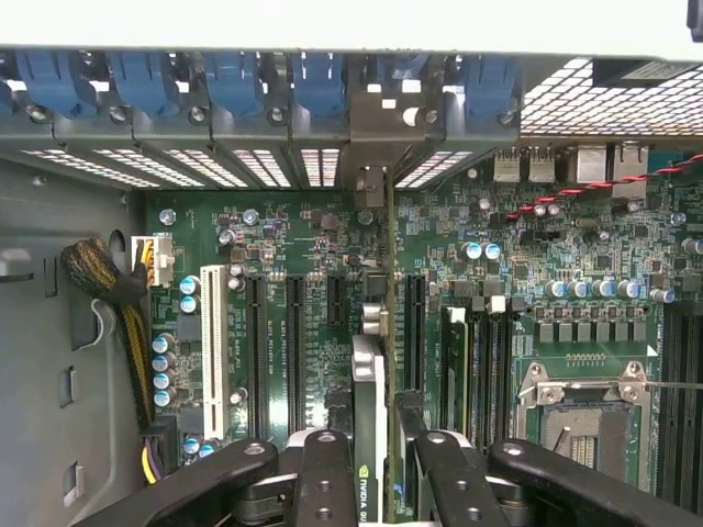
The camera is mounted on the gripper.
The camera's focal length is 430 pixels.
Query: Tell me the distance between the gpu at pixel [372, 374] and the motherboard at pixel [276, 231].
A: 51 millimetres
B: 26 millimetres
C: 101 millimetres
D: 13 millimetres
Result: C
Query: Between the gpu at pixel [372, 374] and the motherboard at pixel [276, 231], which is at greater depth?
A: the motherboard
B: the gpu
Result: A
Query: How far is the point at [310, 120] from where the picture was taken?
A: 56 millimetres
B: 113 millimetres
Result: B
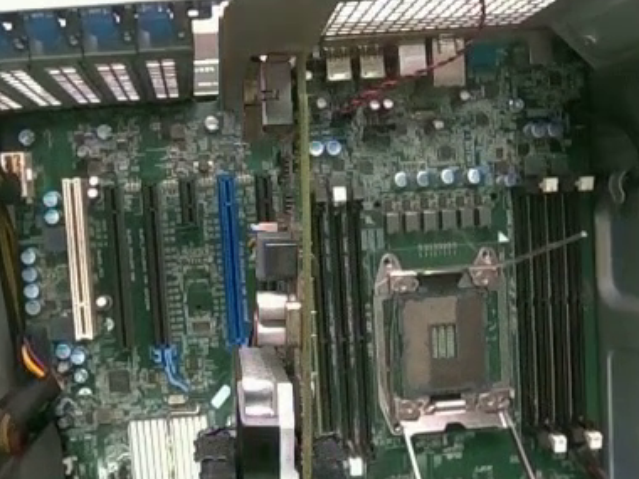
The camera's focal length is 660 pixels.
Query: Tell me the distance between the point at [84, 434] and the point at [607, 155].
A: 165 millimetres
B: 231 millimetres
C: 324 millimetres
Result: C
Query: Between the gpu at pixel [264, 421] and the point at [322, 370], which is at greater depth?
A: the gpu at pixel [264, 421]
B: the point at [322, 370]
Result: B
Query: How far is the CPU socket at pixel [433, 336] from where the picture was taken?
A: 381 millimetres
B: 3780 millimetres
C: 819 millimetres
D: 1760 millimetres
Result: A
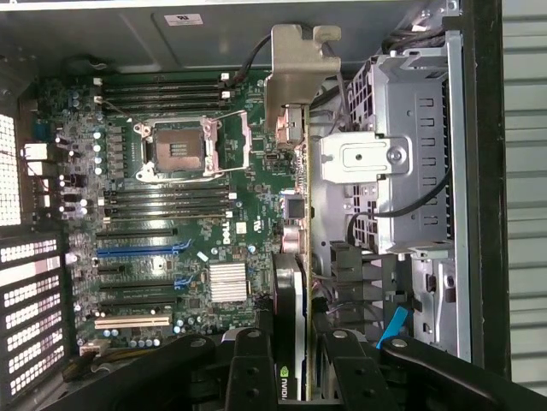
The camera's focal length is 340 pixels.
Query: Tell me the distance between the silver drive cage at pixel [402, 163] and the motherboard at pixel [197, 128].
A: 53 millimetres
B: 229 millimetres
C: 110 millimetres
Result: B
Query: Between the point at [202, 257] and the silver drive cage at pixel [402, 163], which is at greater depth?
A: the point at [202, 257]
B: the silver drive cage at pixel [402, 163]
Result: A
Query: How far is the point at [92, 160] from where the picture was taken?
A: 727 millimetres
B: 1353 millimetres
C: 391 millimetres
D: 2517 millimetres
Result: C
